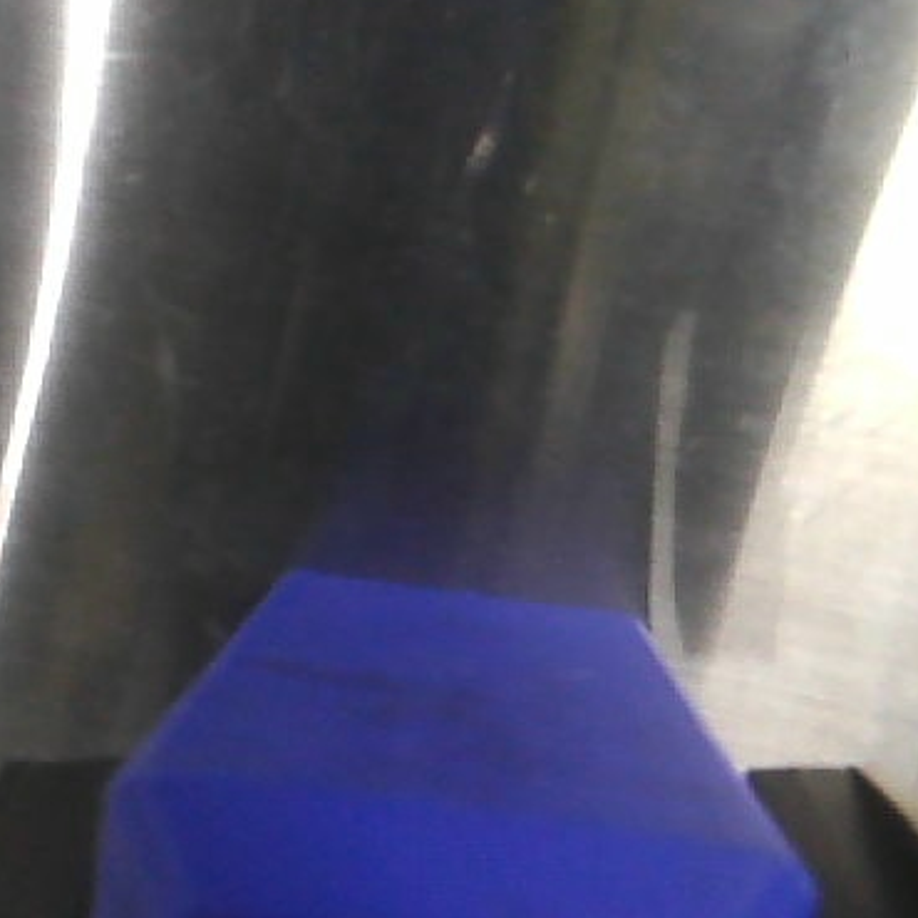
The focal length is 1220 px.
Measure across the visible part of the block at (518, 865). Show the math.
Real span ~ 4.1 cm
Opposite edges: (100, 865), (802, 865)
Span in pixels = 802 - 100 = 702 px
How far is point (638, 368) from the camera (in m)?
0.13
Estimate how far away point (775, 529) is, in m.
0.14
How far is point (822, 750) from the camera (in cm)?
14.1
